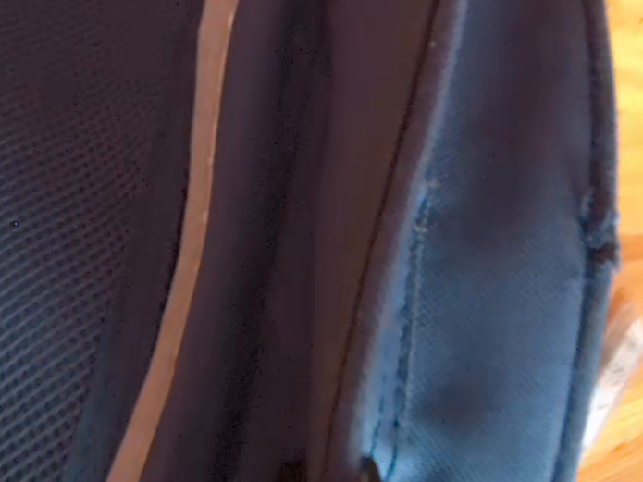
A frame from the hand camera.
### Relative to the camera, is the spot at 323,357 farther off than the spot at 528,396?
Nope.

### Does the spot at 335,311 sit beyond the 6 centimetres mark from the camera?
Yep.

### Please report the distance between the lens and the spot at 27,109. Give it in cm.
13.5 centimetres from the camera.

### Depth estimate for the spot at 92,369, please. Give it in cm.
That's 12.8 centimetres.

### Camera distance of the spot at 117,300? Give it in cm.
Estimated at 12.9 centimetres.

